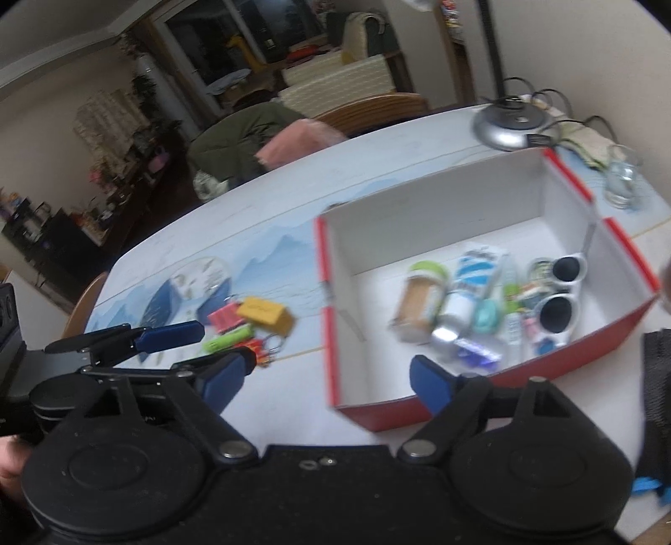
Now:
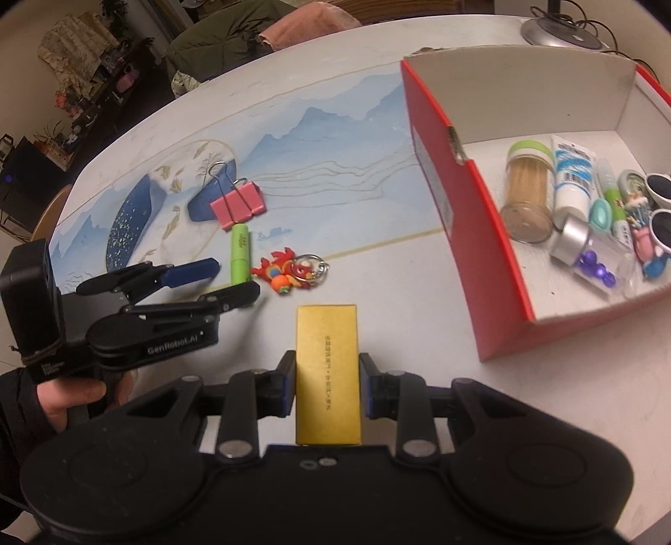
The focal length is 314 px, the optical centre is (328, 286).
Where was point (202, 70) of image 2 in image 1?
[219, 171]
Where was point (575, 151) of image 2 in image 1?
[480, 256]
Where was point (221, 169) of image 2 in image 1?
[220, 285]
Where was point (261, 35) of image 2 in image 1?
[257, 154]
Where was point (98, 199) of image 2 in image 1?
[130, 292]
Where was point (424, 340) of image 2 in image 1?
[333, 416]
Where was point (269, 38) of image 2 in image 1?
[265, 157]
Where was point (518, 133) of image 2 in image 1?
[434, 247]
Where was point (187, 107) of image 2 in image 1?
[197, 224]
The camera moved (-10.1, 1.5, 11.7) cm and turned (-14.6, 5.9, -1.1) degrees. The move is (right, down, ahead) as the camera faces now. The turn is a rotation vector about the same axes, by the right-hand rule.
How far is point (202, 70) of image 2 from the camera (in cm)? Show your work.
Same point in image 1: (219, 171)
Lens distortion: too large to triangulate
Depth by eye ≈ 91.0 cm
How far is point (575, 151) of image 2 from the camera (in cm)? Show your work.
Same point in image 1: (480, 256)
Lens distortion: too large to triangulate
Depth by eye ≈ 21.7 cm
